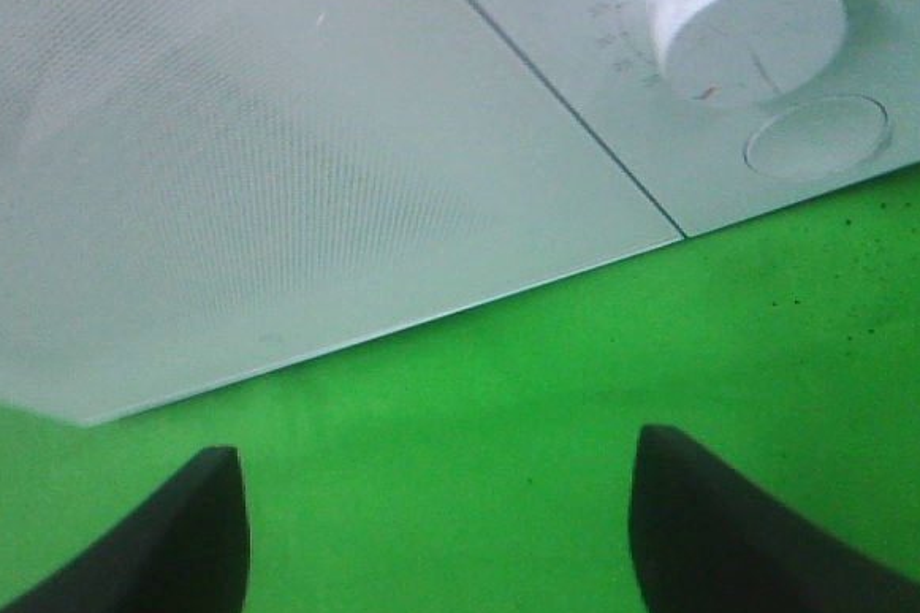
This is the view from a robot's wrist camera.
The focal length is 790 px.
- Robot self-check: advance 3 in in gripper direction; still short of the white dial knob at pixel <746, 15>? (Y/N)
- N
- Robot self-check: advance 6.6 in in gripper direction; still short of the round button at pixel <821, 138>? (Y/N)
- N
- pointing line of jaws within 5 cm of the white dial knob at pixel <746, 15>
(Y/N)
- N
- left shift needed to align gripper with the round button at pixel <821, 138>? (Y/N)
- N
